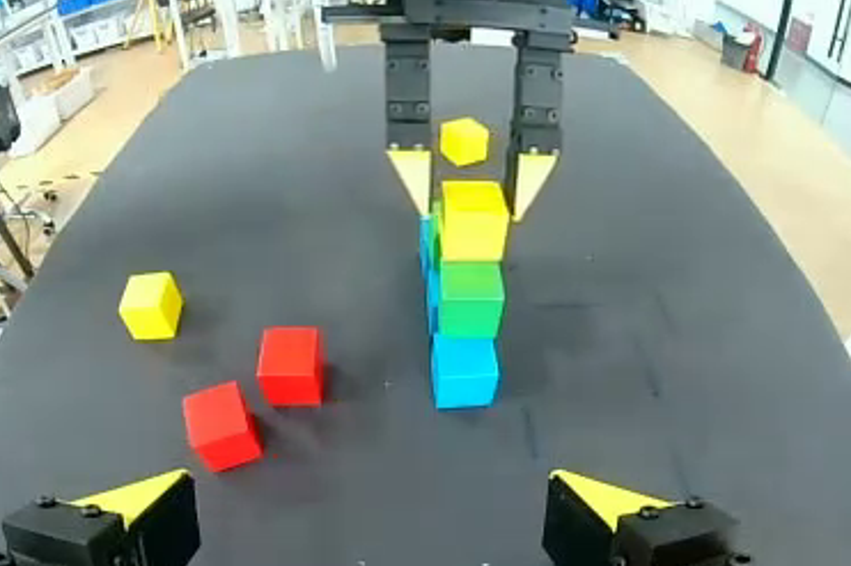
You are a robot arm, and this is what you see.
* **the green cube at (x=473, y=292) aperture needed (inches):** 1.2
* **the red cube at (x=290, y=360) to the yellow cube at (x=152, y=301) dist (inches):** 4.1
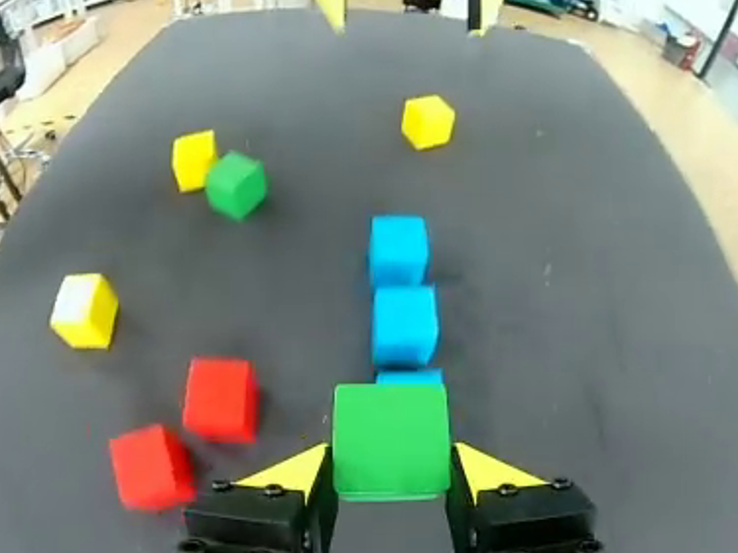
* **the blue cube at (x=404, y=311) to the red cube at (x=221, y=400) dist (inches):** 3.9
